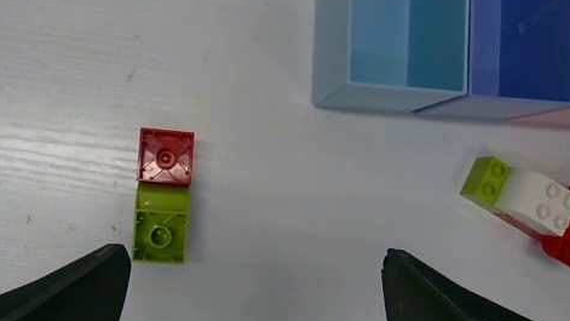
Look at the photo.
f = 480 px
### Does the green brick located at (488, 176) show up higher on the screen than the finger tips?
yes

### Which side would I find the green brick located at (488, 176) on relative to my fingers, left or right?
right

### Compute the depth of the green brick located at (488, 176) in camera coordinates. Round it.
34 cm

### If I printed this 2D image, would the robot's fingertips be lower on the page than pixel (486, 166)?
yes

